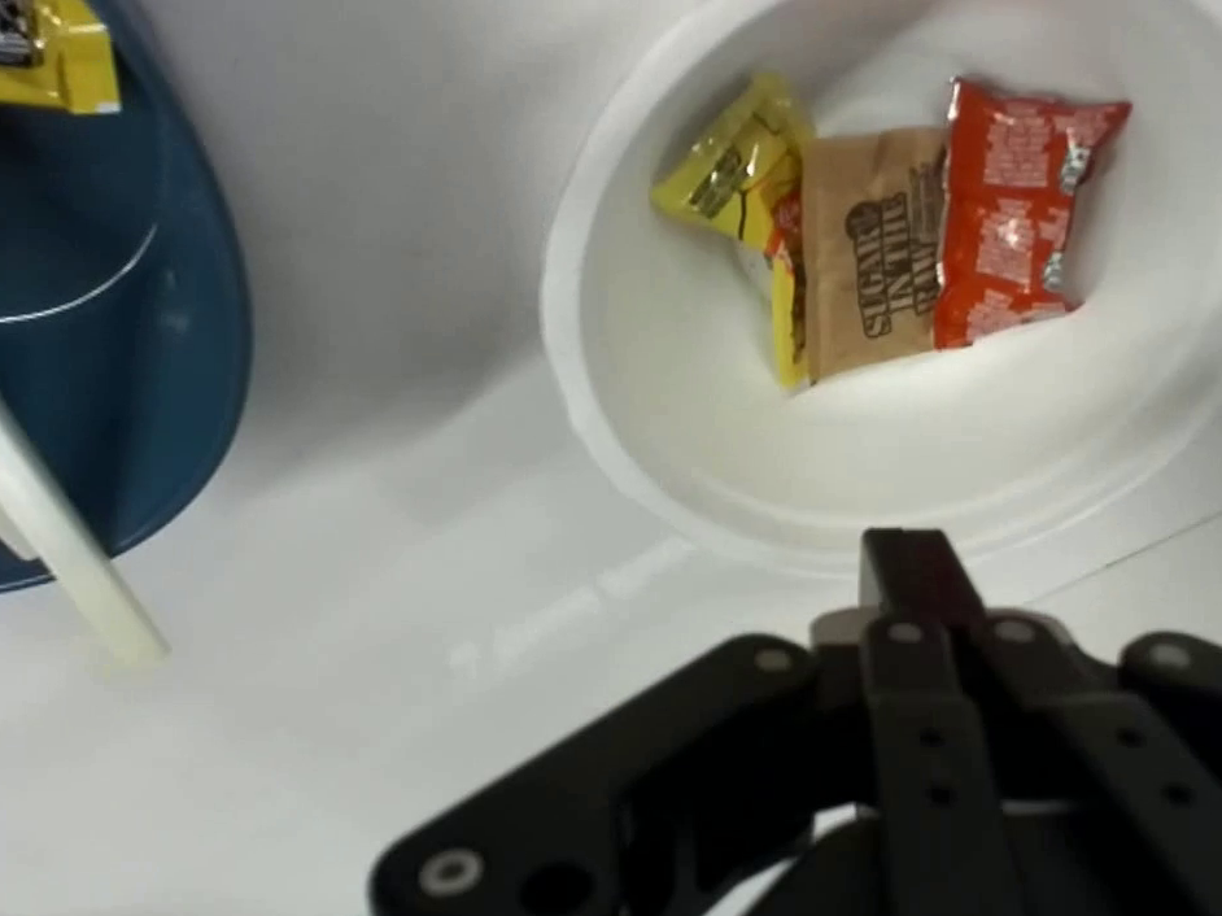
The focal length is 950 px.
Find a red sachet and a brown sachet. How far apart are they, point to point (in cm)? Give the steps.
Red sachet: pixel (1029, 140), depth: about 20.7 cm
Brown sachet: pixel (873, 199), depth: about 21.6 cm
Gap in the image plane: about 3.4 cm
Depth gap = 21.6 - 20.7 = 0.9 cm
Straight-line distance = sqrt(gap in the image plane^2 + depth gap^2) = sqrt(3.4^2 + 0.9^2) = 3.5 cm
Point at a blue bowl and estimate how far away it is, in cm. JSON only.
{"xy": [66, 218], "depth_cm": 20.5}
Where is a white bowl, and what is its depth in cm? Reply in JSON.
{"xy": [983, 439], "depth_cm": 24.4}
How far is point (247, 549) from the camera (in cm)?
29.1
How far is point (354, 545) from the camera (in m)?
0.294
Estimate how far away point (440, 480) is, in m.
0.278
